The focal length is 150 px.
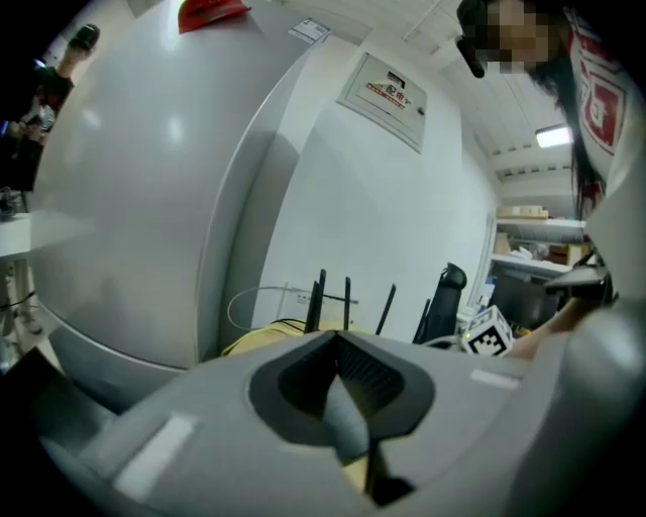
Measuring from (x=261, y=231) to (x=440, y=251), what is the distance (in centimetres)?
87.4

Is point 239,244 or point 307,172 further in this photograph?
point 239,244

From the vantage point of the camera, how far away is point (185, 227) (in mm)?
160

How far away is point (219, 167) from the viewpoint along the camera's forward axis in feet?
0.542

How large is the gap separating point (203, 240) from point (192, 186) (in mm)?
76

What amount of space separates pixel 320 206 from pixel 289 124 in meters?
0.490

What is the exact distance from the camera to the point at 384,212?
1.862 ft

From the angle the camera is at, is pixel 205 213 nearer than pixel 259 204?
Yes

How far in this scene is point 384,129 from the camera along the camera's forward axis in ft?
1.672

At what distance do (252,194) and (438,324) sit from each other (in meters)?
1.274

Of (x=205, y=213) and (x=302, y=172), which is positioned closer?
(x=205, y=213)

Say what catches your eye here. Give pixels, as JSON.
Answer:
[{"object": "antennas", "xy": [320, 301]}]

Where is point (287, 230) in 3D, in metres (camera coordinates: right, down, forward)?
(-0.130, -0.085, 0.497)

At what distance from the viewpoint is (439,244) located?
672 millimetres

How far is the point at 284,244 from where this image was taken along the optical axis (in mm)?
503

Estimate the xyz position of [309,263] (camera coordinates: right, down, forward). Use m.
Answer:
(-0.058, 0.025, 0.532)

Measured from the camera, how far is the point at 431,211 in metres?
0.628

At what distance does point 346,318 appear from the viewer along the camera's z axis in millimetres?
291
